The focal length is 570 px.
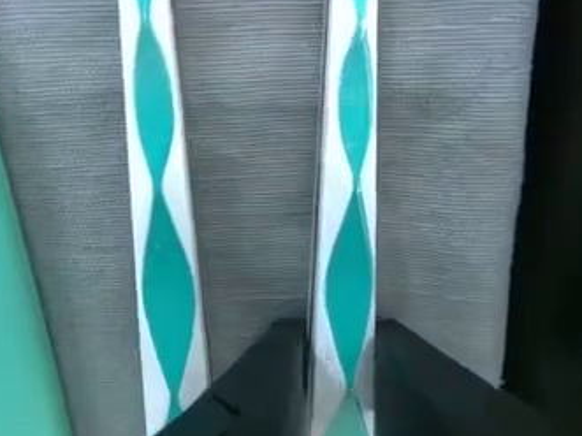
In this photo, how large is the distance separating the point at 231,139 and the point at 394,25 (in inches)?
1.30

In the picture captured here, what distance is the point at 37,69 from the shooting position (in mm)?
96

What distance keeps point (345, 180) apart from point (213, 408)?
0.045 m

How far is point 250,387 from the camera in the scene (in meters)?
0.074

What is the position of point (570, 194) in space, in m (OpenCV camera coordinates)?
(0.049, -0.004, 0.100)

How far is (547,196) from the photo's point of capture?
0.330ft

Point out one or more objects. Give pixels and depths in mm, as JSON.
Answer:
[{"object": "grey napkin", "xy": [51, 115], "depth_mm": 98}, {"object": "outermost teal-patterned utensil handle", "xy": [347, 203], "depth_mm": 97}]

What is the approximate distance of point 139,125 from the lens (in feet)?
0.312

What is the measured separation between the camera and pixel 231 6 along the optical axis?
97 millimetres

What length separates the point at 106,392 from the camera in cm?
11.2

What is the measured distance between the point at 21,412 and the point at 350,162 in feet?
0.254

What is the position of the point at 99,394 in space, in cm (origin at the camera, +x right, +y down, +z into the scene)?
(-3.8, 3.5, 11.2)

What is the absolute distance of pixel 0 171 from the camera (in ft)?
0.318

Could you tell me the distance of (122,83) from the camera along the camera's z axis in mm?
97

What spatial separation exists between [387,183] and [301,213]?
0.016m
